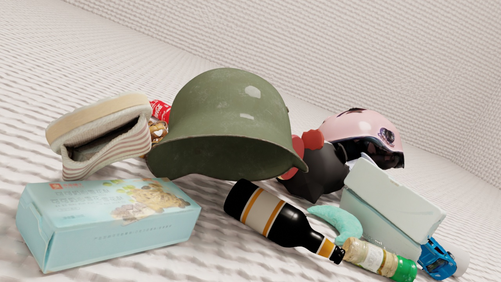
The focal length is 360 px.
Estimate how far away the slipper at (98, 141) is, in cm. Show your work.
Edge pixels: (51, 150), (152, 108)
True size parallel to the image plane: about 12.6 cm
Size in pixels = sqrt((152 - 51)^2 + (150 - 108)^2) = 109 px
Distance = focal length * true size / size in pixels = 360 * 12.6 / 109 = 41.6 cm
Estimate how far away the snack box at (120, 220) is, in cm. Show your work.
Edge pixels: (16, 225), (198, 217)
True size parallel to the image plane: about 19.7 cm
Size in pixels = sqrt((198 - 16)^2 + (225 - 217)^2) = 182 px
Distance = focal length * true size / size in pixels = 360 * 19.7 / 182 = 39.0 cm
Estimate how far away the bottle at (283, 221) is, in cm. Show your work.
Edge pixels: (229, 192), (342, 258)
True size parallel to the image plane: about 19.1 cm
Size in pixels = sqrt((342 - 229)^2 + (258 - 192)^2) = 131 px
Distance = focal length * true size / size in pixels = 360 * 19.1 / 131 = 52.5 cm
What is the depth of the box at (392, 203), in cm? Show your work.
Edge pixels: (344, 179), (431, 237)
True size parallel to the image plane: about 18.6 cm
Size in pixels = sqrt((431 - 344)^2 + (237 - 179)^2) = 105 px
Distance = focal length * true size / size in pixels = 360 * 18.6 / 105 = 63.8 cm
